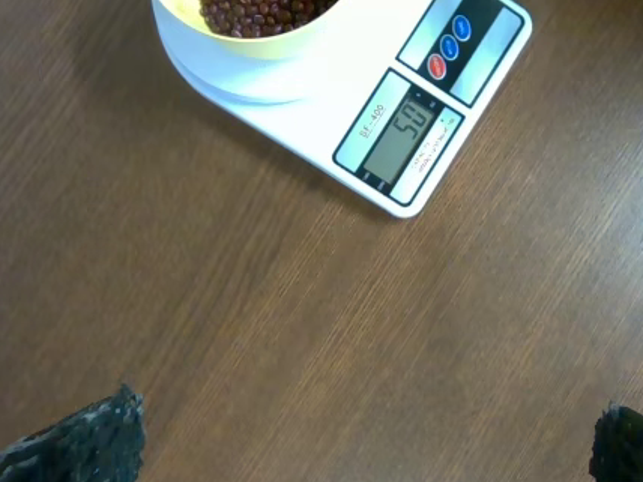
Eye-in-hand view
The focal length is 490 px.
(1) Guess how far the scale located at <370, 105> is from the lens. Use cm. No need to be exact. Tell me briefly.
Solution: The estimated depth of the scale located at <370, 105> from the camera is 29 cm.
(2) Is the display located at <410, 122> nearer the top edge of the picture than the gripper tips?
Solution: Yes.
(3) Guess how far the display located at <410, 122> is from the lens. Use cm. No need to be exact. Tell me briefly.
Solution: The estimated depth of the display located at <410, 122> from the camera is 30 cm.
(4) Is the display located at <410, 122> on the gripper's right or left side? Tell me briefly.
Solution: To grasp the display located at <410, 122>, the jaws have to slide right.
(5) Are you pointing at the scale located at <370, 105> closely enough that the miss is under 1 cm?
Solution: No
